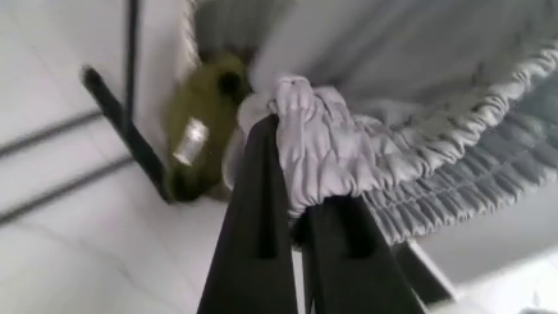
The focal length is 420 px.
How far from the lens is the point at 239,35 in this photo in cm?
97.2

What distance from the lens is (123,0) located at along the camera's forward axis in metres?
1.171

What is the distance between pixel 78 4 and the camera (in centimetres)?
111.1

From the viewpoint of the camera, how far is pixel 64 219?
2.674 ft

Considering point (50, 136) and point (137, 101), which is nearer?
point (50, 136)

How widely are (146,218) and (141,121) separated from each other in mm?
247

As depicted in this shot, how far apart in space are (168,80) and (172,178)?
0.575 metres

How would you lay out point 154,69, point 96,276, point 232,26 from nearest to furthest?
point 96,276 → point 232,26 → point 154,69

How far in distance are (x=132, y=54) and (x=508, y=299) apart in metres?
1.049

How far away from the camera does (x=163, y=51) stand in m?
1.122

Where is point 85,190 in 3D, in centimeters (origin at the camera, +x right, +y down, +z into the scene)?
(-41.3, 7.1, 85.7)

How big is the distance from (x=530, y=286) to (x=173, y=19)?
1.210 metres

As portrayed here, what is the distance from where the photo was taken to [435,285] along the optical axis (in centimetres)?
95.2

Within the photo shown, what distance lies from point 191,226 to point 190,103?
45.4 centimetres

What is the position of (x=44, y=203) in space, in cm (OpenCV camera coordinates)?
(-48.0, 9.5, 81.5)

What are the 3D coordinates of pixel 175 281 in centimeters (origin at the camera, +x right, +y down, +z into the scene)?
(-20.8, 25.1, 83.2)

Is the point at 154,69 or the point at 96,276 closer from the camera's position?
the point at 96,276

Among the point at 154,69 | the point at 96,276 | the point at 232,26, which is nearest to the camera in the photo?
the point at 96,276

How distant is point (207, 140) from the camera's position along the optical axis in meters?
0.520

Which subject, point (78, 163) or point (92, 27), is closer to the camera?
point (78, 163)

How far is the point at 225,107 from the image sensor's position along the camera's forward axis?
0.514 meters

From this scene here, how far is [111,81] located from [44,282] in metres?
0.503

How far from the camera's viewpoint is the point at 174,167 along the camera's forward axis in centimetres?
54.7
